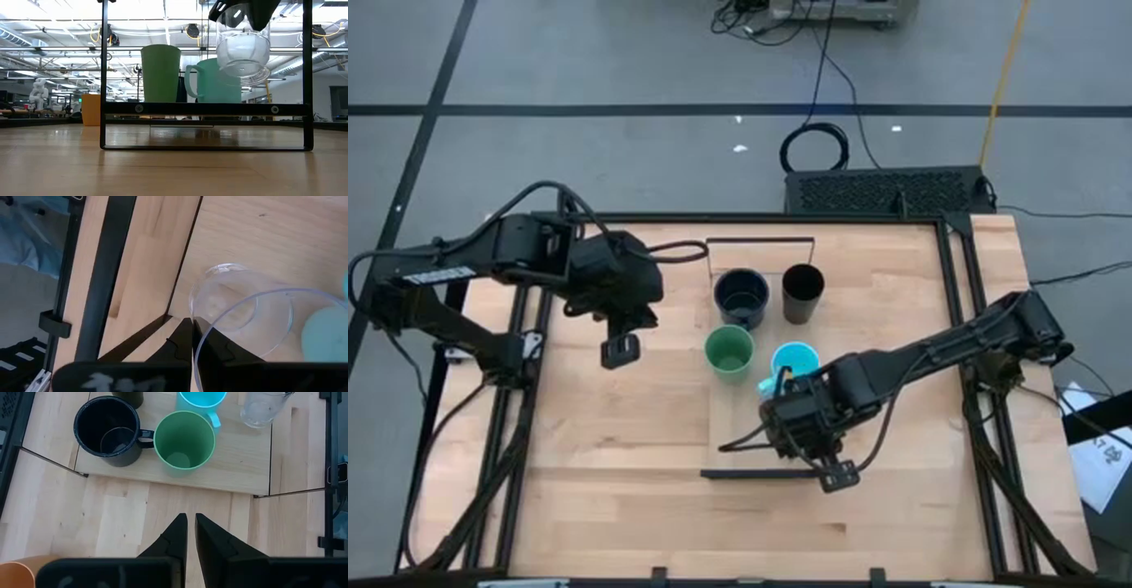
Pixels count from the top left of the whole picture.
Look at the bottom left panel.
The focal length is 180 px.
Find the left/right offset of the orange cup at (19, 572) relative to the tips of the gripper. Left by 292 millimetres.
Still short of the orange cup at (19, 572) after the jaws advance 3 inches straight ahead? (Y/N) Y.
